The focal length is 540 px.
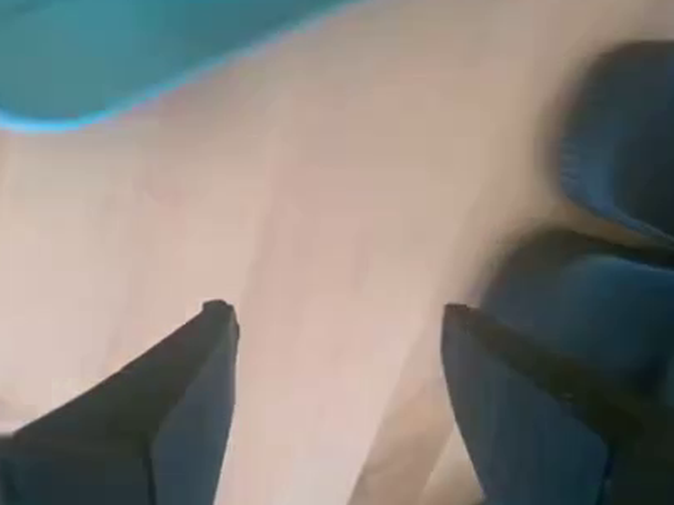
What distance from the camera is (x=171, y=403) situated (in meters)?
0.063

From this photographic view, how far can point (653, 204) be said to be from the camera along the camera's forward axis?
245 mm

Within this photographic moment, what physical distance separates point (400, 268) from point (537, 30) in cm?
11.3

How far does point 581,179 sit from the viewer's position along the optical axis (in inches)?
9.28

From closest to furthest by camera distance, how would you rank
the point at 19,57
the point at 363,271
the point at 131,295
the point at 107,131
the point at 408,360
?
1. the point at 19,57
2. the point at 107,131
3. the point at 131,295
4. the point at 363,271
5. the point at 408,360

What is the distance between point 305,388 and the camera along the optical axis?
25.5 centimetres

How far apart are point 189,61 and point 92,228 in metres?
0.069

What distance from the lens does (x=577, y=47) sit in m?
0.235

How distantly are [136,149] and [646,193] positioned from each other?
0.686ft

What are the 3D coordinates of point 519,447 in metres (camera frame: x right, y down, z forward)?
(0.026, 0.028, 0.080)

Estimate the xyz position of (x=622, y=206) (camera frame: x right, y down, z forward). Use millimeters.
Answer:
(120, -19, 237)

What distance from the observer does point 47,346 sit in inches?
7.86

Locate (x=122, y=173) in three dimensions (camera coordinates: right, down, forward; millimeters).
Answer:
(-76, -28, 185)

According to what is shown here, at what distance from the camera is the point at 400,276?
249 millimetres

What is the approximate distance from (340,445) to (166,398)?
23.0 centimetres

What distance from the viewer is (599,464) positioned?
2.48 inches

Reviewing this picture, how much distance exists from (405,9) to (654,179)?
129 mm

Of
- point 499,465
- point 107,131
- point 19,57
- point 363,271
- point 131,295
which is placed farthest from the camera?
point 363,271

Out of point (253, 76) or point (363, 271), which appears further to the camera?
point (363, 271)

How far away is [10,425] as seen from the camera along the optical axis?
0.206 metres

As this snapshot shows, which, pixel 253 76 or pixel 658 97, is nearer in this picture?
pixel 253 76

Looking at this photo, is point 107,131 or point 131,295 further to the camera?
point 131,295

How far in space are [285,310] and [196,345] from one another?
0.498 ft
